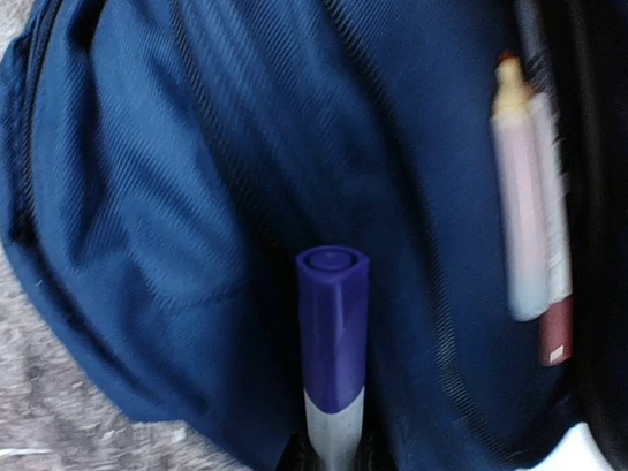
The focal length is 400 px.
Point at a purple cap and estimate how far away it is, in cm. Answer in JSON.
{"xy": [333, 272], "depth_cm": 6.9}
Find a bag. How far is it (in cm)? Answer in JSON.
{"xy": [199, 128], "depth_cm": 8.6}
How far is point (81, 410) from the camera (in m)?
0.160
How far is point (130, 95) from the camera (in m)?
0.082
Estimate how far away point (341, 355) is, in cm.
7.2
